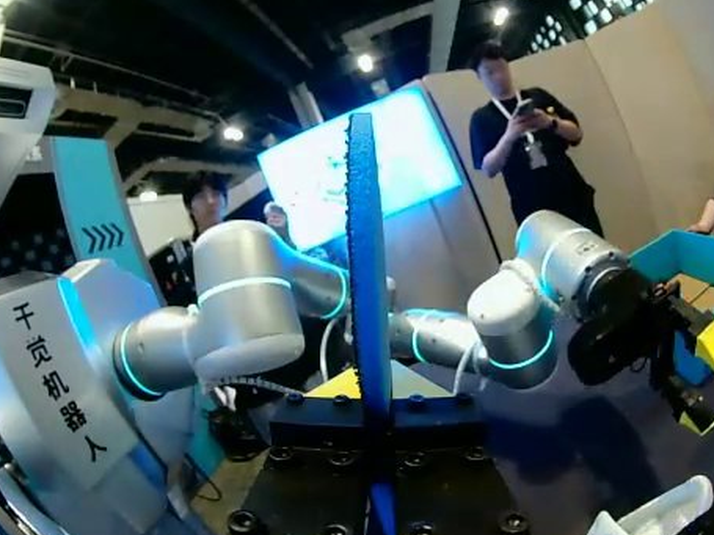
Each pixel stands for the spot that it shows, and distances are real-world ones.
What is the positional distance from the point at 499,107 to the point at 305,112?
4.615m

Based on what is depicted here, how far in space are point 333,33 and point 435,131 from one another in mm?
3733

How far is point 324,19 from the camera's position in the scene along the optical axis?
376.0 centimetres

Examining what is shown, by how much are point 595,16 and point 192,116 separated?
664.0 cm

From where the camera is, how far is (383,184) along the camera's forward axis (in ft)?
6.032

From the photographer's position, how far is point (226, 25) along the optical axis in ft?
10.399

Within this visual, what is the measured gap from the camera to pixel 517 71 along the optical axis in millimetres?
1781

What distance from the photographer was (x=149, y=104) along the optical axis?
12.811ft

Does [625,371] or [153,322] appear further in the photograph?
[625,371]

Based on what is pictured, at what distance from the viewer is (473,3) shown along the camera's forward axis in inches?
154.59

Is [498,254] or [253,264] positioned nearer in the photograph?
[253,264]

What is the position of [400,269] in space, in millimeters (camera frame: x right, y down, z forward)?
(267, 10, 2009)

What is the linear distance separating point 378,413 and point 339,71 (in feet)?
19.720

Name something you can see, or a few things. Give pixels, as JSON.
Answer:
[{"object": "insole", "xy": [366, 264]}]

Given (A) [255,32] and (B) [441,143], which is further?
(A) [255,32]

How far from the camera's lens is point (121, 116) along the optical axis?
3.490 m

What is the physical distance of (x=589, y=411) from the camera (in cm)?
47.1

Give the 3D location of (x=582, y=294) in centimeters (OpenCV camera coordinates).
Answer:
(23.9, 3.3, 29.3)
